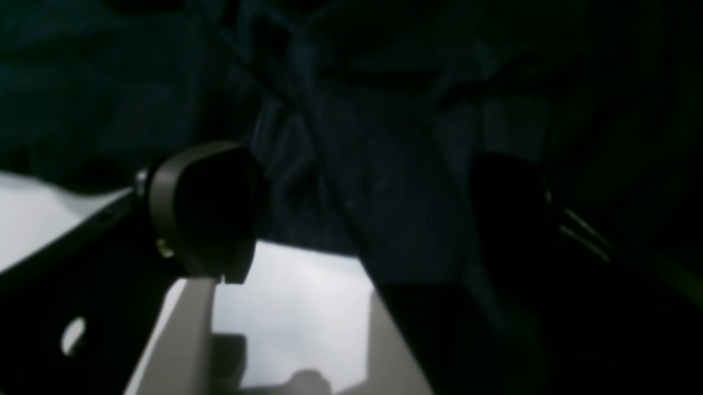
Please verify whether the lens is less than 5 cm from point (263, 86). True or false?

false

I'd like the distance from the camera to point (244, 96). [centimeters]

11.5 cm

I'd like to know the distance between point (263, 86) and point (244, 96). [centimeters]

0.8 cm

